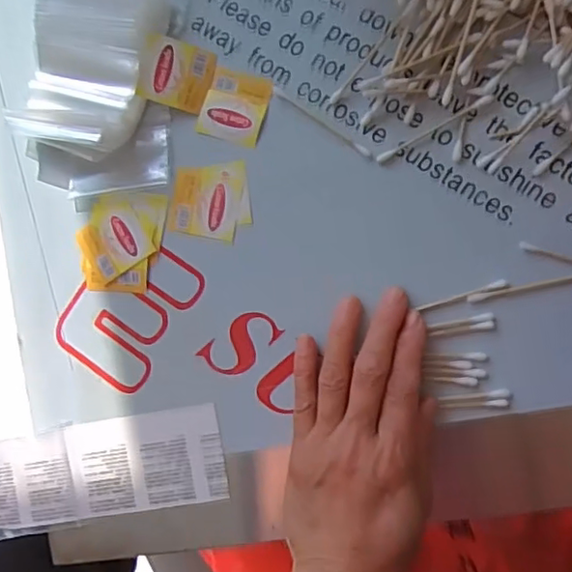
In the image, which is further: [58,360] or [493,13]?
[58,360]

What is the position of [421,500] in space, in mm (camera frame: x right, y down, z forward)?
(74, 117, 329)

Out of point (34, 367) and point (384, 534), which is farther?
point (34, 367)

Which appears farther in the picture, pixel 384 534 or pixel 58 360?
pixel 58 360

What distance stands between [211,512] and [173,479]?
0.031 m

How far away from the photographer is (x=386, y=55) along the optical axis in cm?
34.9

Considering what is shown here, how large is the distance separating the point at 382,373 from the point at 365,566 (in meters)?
0.100

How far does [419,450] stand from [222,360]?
5.00 inches

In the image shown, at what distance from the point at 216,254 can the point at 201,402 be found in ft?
0.303

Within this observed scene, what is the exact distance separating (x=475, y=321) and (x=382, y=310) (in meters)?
0.054

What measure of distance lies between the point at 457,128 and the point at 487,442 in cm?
51.3

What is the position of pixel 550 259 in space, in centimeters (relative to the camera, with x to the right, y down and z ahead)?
(14.9, -1.5, 33.7)

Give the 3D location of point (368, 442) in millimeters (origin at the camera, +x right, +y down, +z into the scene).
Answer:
(44, 84, 324)

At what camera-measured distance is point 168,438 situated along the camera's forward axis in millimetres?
376

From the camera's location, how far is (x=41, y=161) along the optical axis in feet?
1.284

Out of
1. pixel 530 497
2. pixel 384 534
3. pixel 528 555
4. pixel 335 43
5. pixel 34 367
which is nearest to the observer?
pixel 384 534

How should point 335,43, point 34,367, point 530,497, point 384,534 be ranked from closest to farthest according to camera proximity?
1. point 384,534
2. point 335,43
3. point 34,367
4. point 530,497

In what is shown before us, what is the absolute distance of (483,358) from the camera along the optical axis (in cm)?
34.3

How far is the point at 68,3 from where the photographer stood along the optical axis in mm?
359

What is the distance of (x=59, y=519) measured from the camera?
1.264 ft

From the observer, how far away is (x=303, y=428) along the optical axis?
13.77 inches

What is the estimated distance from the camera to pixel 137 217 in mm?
375

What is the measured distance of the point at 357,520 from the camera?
0.320 metres
